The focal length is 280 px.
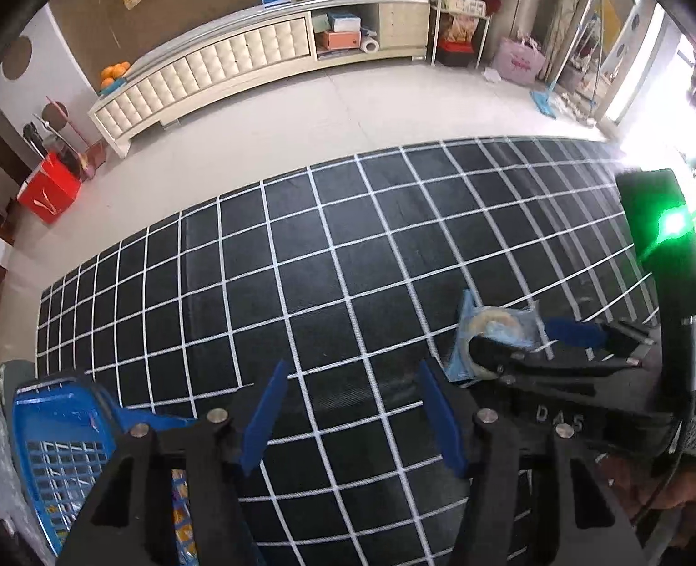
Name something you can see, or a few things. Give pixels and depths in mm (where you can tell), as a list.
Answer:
- blue basket (64,446)
- white grid (300,255): 227 mm
- red box (50,193)
- cream quilted cabinet (209,68): 820 mm

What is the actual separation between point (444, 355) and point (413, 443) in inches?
2.69

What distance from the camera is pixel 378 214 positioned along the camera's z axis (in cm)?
23.7

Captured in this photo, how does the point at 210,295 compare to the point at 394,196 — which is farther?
the point at 394,196

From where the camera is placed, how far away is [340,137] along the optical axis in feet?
2.820

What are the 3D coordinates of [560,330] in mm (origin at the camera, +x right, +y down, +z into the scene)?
(155, 34, 158)

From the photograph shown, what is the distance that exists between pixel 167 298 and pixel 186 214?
93 millimetres

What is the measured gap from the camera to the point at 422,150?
0.869 feet

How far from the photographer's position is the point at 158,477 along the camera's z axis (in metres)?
0.047

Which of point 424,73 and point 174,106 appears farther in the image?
point 424,73

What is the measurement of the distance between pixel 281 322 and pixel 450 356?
0.129 meters

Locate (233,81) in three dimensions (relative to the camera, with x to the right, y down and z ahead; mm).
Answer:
(-511, -897, 926)

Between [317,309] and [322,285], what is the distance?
19mm

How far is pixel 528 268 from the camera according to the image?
21.0cm

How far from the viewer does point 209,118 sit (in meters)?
0.982

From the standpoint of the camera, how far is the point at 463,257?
21.8 centimetres

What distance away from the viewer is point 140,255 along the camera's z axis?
242 mm
